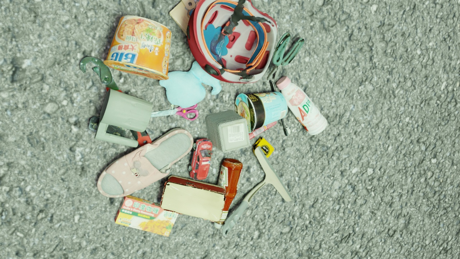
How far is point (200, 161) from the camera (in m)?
0.889
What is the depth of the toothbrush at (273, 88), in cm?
98.5
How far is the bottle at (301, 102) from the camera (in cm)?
97.9
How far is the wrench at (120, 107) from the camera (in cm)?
83.4
